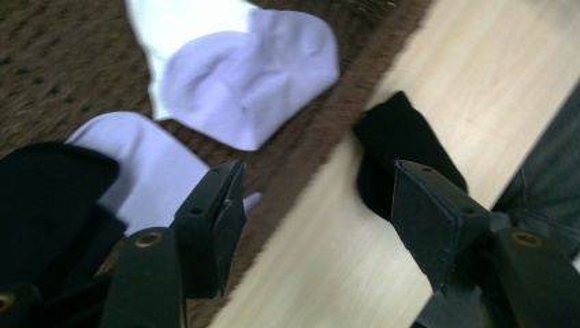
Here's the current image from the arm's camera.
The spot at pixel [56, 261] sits 20 centimetres from the camera.
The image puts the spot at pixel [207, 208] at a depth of 7 centimetres.
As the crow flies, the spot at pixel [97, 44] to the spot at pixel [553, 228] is 56 centimetres.
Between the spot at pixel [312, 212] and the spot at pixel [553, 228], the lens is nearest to the spot at pixel [312, 212].
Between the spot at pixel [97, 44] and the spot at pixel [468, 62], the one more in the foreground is the spot at pixel [97, 44].
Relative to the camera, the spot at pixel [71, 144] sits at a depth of 22 centimetres.
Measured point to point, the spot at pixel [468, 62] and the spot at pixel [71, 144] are 34 centimetres apart.
